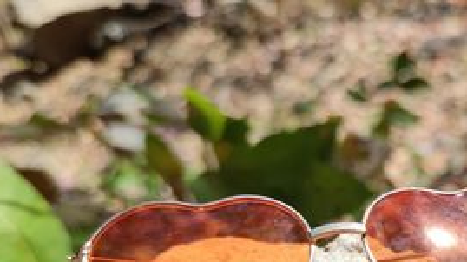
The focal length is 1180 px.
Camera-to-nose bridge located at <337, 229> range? 343 mm
